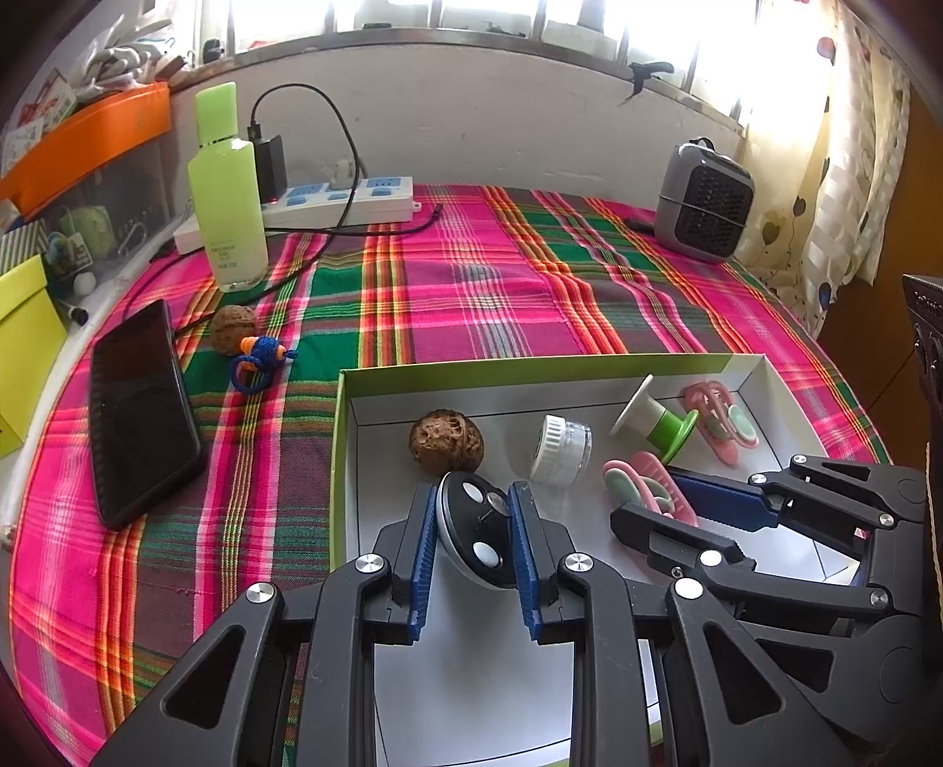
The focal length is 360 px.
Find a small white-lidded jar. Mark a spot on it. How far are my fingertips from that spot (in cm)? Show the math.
Where the fingertips would meet: pixel (470, 495), depth ≈ 13.1 cm
Small white-lidded jar: pixel (564, 446), depth ≈ 13.0 cm
Forward = object depth - fingertip depth = 13.0 - 13.1 = -0.1 cm
Right of the fingertips ≈ 3.5 cm
Down from the fingertips ≈ -1.8 cm
Straight-line distance = √(forward² + right² + down²) = √((-0.1)² + 3.5² + (-1.8)²) = 3.9 cm
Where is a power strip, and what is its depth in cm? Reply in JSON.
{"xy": [381, 200], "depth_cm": 28.3}
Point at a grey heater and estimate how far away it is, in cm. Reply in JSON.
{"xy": [705, 198], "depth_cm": 28.5}
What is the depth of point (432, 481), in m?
0.145
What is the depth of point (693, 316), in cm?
25.1
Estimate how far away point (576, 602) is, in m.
0.069
